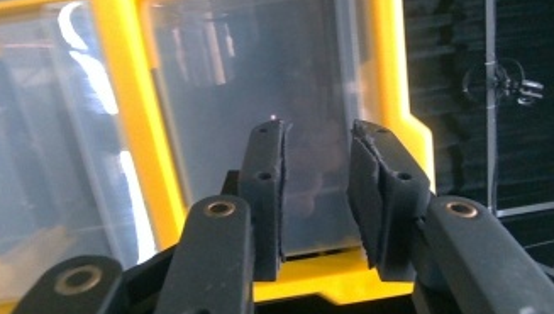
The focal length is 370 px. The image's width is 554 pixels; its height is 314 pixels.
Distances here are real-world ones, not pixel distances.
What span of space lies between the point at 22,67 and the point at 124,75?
41mm

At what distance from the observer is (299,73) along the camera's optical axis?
5.51 inches

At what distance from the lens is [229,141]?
5.69 inches

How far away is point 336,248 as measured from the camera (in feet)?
0.532

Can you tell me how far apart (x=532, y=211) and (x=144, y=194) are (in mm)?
2317

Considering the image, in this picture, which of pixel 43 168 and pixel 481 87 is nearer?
pixel 43 168

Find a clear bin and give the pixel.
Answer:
[270, 48]

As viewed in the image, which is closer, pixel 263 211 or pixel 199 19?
pixel 263 211

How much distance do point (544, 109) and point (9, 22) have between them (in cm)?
230.4

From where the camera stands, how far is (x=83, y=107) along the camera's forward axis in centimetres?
14.1

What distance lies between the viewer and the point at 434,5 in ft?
5.695

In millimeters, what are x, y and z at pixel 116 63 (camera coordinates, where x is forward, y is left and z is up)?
(131, 57, 33)

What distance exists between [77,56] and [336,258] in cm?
12.9

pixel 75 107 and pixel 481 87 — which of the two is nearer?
pixel 75 107

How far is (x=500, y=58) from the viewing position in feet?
5.805

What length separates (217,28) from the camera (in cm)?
13.5

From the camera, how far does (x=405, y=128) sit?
13.4 centimetres

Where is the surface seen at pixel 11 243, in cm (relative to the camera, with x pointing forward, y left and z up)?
(15.9, 11.1, -3.6)
